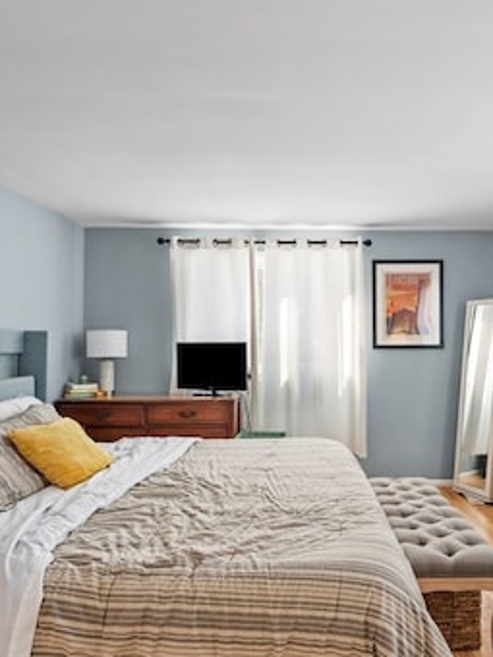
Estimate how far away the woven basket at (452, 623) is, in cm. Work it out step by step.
Endpoints: (454, 591), (454, 651)
Real size ≈ 26.9 cm
Size in pixels = 651 - 591 = 60 px
Focal length ≈ 550 px
Depth = focal length · real size / size in pixels = 550 · 26.9 / 60 = 246.6 cm
